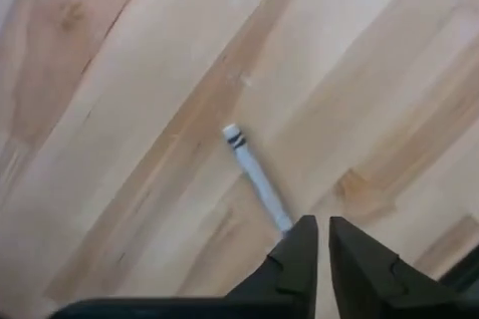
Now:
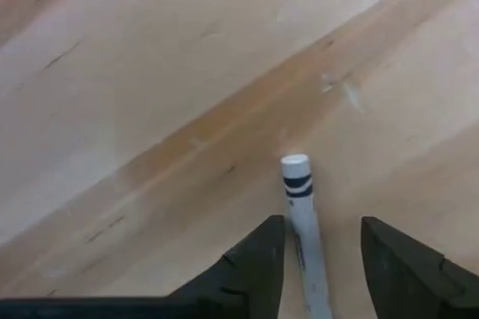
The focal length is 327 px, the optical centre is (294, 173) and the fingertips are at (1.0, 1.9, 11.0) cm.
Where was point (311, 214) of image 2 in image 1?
[249, 155]
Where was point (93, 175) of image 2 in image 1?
[126, 171]
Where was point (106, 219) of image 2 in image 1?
[142, 195]
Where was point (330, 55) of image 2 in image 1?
[228, 64]
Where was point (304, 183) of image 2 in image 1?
[238, 138]
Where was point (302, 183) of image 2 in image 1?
[237, 138]
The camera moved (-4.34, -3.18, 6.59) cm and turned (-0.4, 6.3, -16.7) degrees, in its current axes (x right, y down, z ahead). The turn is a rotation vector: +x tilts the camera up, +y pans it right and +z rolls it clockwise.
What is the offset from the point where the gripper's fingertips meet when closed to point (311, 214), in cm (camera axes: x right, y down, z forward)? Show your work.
Match in image 1: (249, 155)
Lens distortion: small
Without the rotation = (249, 155) rotated by (0.4, -6.3, 16.7) degrees = (220, 135)
Disparity in x = 220 - 311 = -91 px
Pixels from centre = 220 - 294 = -74 px
Depth = (focal length × move right - pixels from centre × move ahead) / disparity = (327 × (-4.34) - (-74) × 6.59) / (-91) = (-1419.18 - (-487.66)) / (-91) = -931.52 / (-91) = 10.2 cm
Right of the camera = (x - centre x) × depth / focal length = (311 - 294) × 10.2 / 327 = 0.5 cm
Down from the camera = (y - centre y) × depth / focal length = (214 - 173) × 10.2 / 327 = 1.3 cm
Offset = (right, down, depth) - fingertips = (0.5, 1.3, 10.2) - (1.0, 1.9, 11.0) = (-0.5, -0.6, -0.8) cm
Between the fingers? yes
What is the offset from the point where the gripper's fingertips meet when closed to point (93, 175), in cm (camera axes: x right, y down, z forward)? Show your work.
Match in image 1: (126, 171)
Lens distortion: small
Without the rotation = (126, 171) rotated by (0.4, -6.3, 16.7) degrees = (87, 112)
Disparity in y = 112 - 175 = -63 px
Pixels from centre = 112 - 173 = -61 px
Depth = (focal length × move down - pixels from centre × move ahead) / disparity = (327 × (-3.18) - (-61) × 6.59) / (-63) = (-1039.86 - (-401.99)) / (-63) = -637.87 / (-63) = 10.1 cm
Right of the camera = (x - centre x) × depth / focal length = (93 - 294) × 10.1 / 327 = -6.2 cm
Down from the camera = (y - centre y) × depth / focal length = (175 - 173) × 10.1 / 327 = 0.1 cm
Offset = (right, down, depth) - fingertips = (-6.2, 0.1, 10.1) - (1.0, 1.9, 11.0) = (-7.2, -1.8, -0.9) cm
Between the fingers? no
